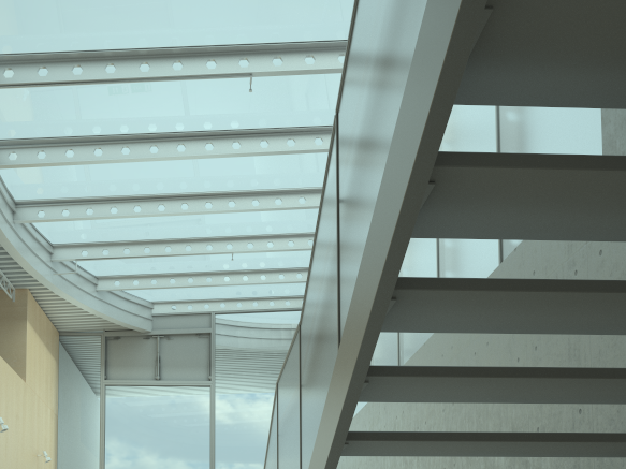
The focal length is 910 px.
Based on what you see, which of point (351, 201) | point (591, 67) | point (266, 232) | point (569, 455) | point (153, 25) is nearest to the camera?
point (591, 67)

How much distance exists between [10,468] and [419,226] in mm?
10469

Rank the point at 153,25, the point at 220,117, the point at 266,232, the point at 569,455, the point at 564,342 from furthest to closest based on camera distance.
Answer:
the point at 266,232 > the point at 220,117 > the point at 153,25 > the point at 564,342 > the point at 569,455

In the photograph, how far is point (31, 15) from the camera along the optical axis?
8.16 meters

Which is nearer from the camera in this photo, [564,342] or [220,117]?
[564,342]

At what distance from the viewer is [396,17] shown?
2731 millimetres

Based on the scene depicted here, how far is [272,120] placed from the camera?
34.2 ft

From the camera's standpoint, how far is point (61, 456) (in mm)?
15684

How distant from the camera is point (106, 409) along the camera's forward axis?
16.1 metres

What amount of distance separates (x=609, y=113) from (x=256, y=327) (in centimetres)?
1228

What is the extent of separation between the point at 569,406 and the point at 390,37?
3.07 meters

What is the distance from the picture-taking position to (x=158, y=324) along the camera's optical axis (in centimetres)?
1675

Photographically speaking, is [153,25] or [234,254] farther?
[234,254]

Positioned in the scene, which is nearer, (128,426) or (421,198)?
(421,198)

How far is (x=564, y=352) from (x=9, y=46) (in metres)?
5.64

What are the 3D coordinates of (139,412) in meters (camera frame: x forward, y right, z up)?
(16.13, -3.12, -3.10)

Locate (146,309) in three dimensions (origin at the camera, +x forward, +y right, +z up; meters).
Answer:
(16.67, -3.00, -1.31)

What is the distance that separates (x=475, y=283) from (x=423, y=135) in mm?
731

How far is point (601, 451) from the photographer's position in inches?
157

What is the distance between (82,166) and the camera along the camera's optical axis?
36.2 ft

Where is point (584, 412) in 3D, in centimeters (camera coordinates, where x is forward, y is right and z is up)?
(498, 148, -95)

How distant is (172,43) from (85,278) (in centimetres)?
680

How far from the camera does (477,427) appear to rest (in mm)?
6864
